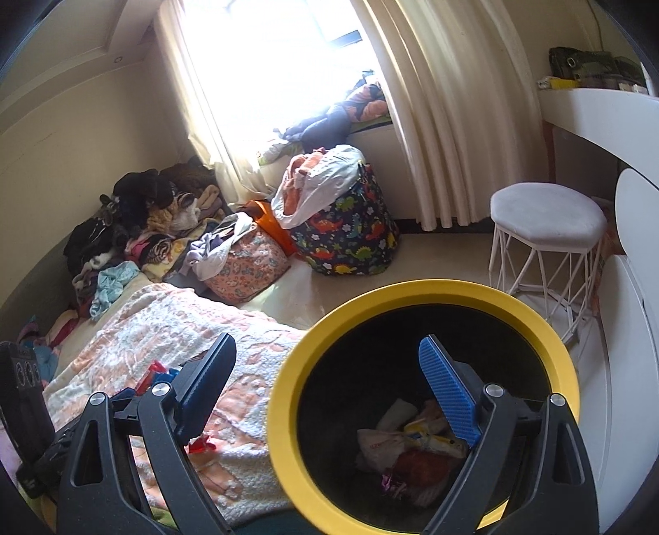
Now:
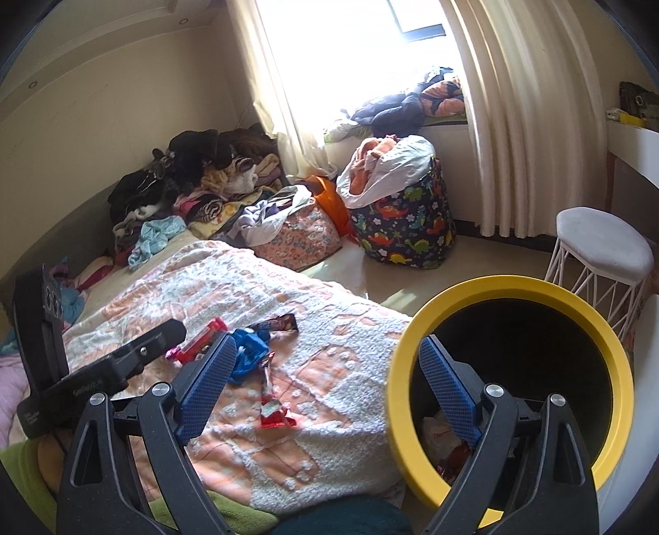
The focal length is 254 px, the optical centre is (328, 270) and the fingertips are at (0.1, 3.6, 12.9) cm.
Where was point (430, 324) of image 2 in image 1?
[318, 346]
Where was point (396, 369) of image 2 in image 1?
[277, 396]
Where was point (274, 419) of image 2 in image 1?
[197, 446]
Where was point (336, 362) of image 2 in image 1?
[248, 390]
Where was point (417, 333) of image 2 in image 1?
[303, 356]
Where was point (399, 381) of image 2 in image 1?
[280, 407]
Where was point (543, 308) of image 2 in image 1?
[459, 306]
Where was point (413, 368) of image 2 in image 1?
[299, 392]
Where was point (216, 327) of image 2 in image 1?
[155, 369]
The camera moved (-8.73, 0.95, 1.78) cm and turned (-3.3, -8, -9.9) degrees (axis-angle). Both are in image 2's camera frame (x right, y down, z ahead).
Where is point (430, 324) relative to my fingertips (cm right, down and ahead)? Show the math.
Same point in image 1: (318, 346)
Lens distortion: too large to triangulate
Depth by eye ≈ 22.3 cm
Right of the camera ≈ 9.7 cm
Down from the camera ≈ 5.2 cm
From the fingertips = (right, down, depth) − fingertips = (9.7, 5.2, 22.3) − (0.1, 3.6, 12.9) = (9.6, 1.6, 9.4) cm
Between the fingers? no
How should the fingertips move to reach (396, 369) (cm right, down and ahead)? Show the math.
Same point in image 1: (277, 396)
Lens distortion: too large to triangulate
Depth by eye ≈ 18.6 cm
Right of the camera ≈ 5.5 cm
Down from the camera ≈ 7.9 cm
From the fingertips = (right, down, depth) − fingertips = (5.5, 7.9, 18.6) − (0.1, 3.6, 12.9) = (5.4, 4.3, 5.7) cm
Between the fingers? no
